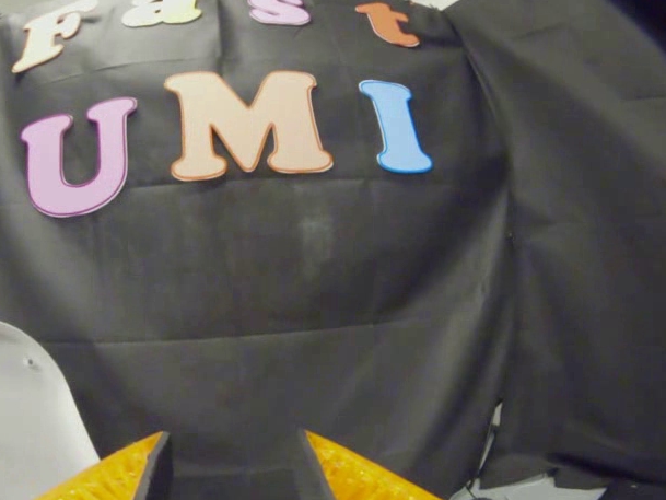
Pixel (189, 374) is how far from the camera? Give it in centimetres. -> Around 65.3cm
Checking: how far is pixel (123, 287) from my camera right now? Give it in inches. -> Around 25.1in
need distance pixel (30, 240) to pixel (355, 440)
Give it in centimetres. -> Around 93.6cm
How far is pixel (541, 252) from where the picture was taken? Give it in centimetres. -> Around 91.5cm
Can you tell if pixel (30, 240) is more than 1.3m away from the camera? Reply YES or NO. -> NO
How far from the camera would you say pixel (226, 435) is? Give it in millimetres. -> Around 657mm
